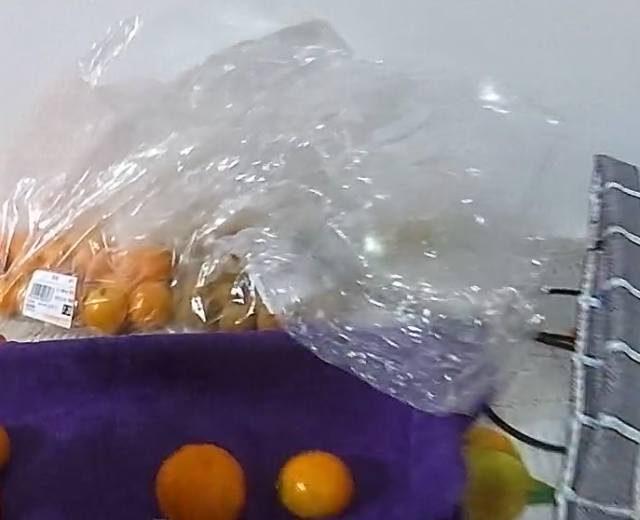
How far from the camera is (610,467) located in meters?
0.24

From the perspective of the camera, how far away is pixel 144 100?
1.336 ft

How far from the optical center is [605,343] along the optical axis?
281mm

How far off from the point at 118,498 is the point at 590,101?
43.5cm

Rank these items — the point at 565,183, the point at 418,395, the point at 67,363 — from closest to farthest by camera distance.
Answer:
the point at 418,395 → the point at 67,363 → the point at 565,183

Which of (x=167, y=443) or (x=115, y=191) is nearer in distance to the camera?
(x=167, y=443)

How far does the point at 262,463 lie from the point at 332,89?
0.751ft

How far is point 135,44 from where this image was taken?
1.315 feet

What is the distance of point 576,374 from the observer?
29.0cm

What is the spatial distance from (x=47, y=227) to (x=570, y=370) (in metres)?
0.39

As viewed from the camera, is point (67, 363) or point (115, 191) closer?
point (67, 363)

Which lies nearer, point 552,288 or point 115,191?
point 552,288

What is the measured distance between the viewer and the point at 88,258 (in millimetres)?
403

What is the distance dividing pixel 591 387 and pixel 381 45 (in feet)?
0.90

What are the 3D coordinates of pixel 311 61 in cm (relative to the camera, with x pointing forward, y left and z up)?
(38.3, 0.6, 13.8)

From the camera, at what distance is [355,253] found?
340 mm

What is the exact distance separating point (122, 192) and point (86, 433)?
0.620 feet

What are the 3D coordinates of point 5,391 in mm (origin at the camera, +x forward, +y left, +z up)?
(325, 204, -76)

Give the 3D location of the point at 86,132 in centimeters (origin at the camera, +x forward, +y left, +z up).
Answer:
(41.6, 17.9, 10.6)

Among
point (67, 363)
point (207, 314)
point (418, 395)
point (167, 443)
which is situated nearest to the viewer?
point (418, 395)

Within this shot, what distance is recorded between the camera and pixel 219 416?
12.20 inches

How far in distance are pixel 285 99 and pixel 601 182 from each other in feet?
0.71

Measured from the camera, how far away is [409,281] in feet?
1.07
